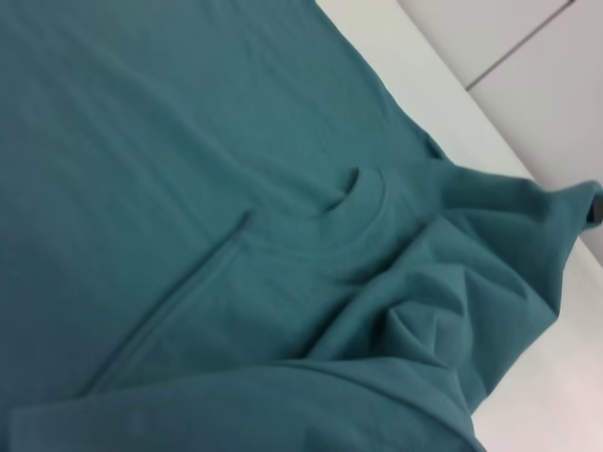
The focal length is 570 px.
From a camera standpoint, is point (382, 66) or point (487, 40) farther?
point (487, 40)

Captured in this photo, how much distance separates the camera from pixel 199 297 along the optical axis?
27.0 cm

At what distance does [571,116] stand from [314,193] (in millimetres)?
517

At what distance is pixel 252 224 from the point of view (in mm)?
326

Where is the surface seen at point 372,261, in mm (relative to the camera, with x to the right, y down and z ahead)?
(51, 21, 381)

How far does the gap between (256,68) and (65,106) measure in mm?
183

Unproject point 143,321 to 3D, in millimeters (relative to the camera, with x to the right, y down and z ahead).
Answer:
(-64, 39, 242)

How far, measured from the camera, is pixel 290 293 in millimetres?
312

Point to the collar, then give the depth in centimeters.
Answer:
[362,203], 41.9 centimeters

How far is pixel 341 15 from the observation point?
64.2 centimetres

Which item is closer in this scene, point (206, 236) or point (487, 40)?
point (206, 236)

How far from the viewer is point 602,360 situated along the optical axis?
0.609 metres

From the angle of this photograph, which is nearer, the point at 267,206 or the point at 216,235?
the point at 216,235

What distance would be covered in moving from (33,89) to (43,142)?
1.27 inches

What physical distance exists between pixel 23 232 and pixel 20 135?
51 millimetres

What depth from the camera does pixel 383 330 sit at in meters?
0.321

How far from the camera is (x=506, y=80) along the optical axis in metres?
0.785

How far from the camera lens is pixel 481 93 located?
2.641ft
